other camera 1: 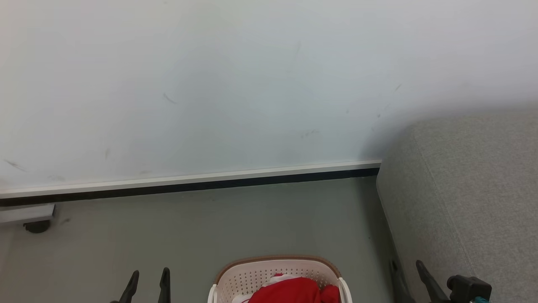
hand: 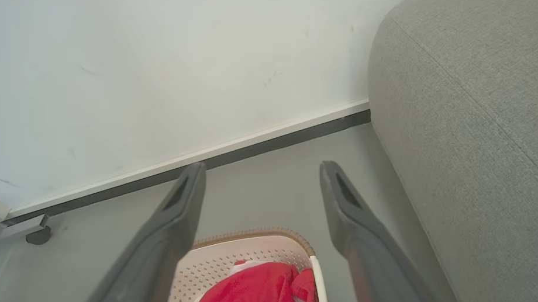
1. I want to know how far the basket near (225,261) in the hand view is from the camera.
506mm, roughly.
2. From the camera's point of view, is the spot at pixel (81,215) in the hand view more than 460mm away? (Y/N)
Y
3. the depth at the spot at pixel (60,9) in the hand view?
Looks like 552mm.
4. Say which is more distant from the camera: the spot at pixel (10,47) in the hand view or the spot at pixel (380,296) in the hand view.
Probably the spot at pixel (10,47) in the hand view.
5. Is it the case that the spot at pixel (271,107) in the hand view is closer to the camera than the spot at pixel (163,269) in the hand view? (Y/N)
N
